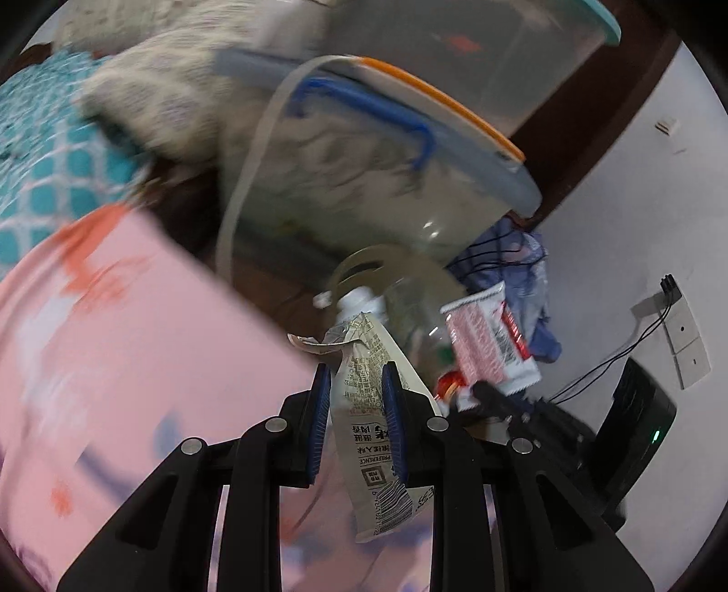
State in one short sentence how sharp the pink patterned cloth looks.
The pink cloth looks blurry, with its pattern smeared.
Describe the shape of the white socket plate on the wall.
Rectangular
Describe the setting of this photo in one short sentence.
It is an indoor room with a pink patterned cloth surface, clear storage containers and a pale wall.
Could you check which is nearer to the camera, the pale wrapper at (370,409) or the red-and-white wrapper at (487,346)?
The pale wrapper.
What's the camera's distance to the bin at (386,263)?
Approx. 39.1 cm.
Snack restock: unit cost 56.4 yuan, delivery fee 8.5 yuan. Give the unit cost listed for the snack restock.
56.4 yuan
